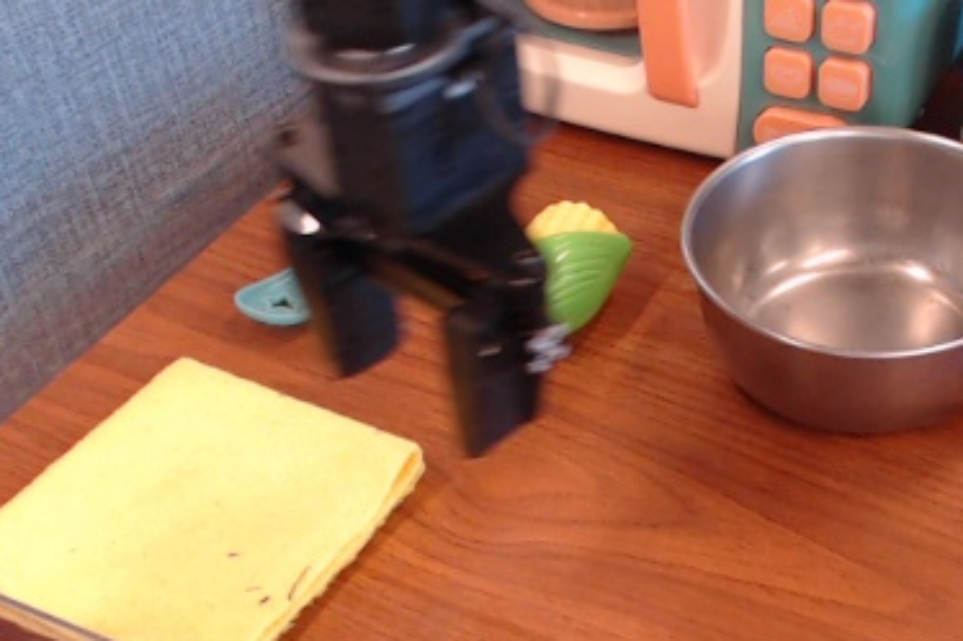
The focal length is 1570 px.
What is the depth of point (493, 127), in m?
0.407
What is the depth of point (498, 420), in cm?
43.5
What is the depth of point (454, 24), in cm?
38.9
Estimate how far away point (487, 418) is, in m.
0.422
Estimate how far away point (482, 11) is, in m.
0.394
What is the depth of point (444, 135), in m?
0.394
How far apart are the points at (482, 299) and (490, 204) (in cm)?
2.7
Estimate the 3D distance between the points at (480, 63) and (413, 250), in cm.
5.7
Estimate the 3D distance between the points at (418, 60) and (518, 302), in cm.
6.4
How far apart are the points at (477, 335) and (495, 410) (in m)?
0.037
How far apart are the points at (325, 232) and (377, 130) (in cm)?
5.9
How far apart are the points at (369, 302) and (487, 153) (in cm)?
7.1
